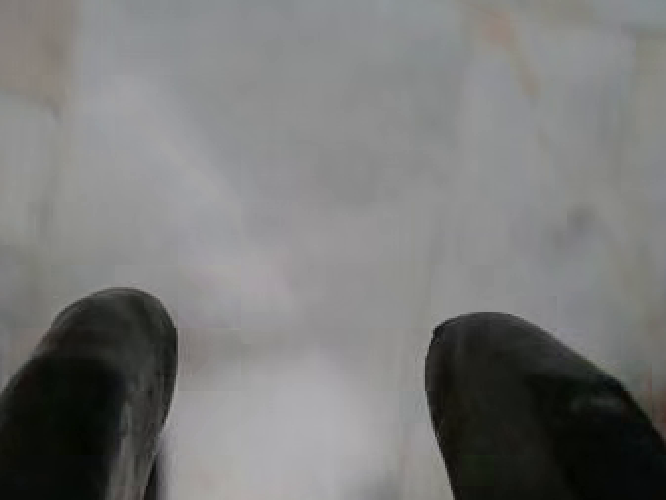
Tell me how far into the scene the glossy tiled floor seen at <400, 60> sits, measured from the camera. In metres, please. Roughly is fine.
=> 0.67 metres, roughly.
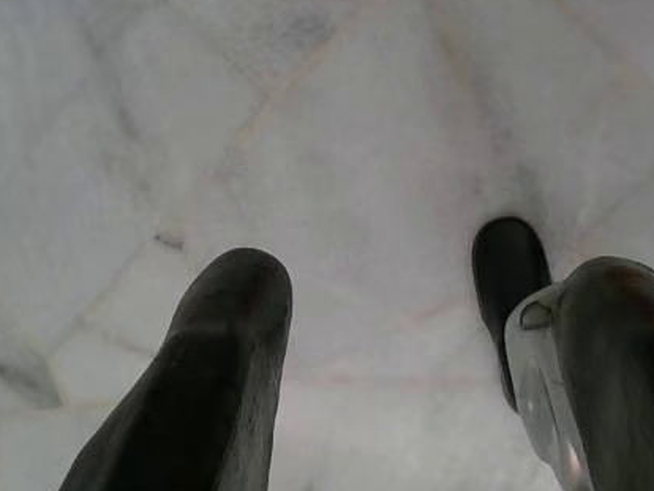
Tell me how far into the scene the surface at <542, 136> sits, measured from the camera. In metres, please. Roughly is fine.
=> 0.61 metres, roughly.
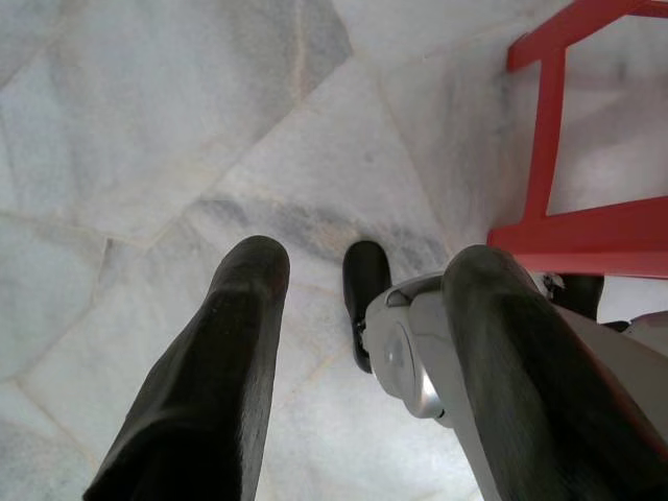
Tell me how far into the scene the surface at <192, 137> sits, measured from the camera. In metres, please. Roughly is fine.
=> 0.65 metres, roughly.
